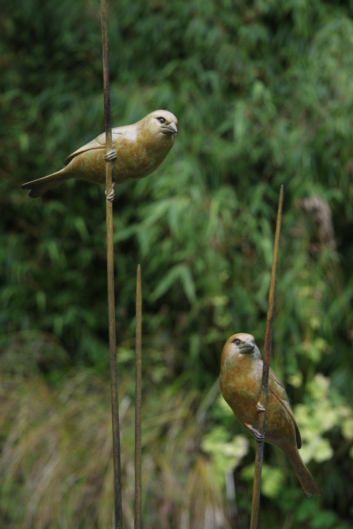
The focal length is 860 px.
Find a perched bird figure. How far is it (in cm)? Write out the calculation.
Location: (248, 404)
Edge pixels: (226, 342), (317, 494)
Size in the image = √((317 − 226)² + (494 − 342)²) = 177 px
Real size ≈ 14.5 cm
Depth = focal length × real size / size in the image = 860 × 14.5 / 177 = 70.5 cm
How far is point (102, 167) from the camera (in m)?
0.731
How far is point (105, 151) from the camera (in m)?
0.717
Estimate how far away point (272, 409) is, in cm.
69.4
